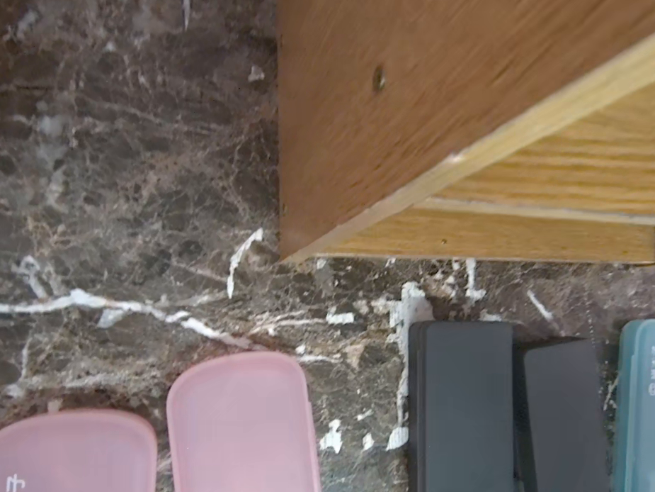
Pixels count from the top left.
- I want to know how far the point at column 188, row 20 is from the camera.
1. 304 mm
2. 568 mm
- 1
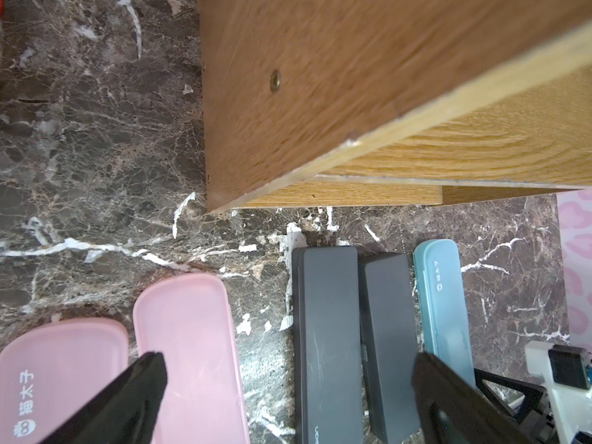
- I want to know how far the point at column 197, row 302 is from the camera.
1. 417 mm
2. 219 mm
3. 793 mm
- 2
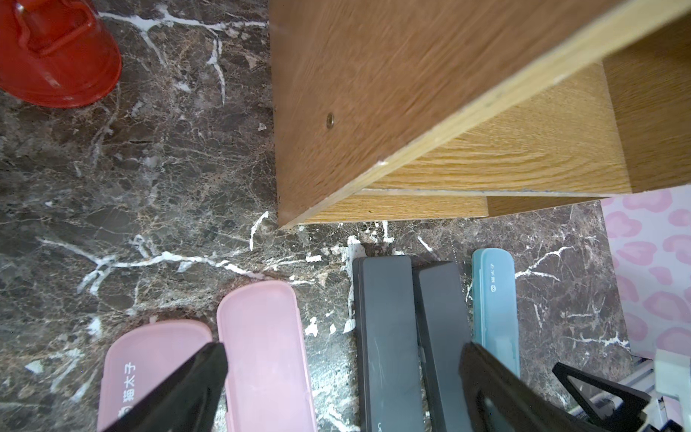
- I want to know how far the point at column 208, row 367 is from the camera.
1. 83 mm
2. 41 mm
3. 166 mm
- 1
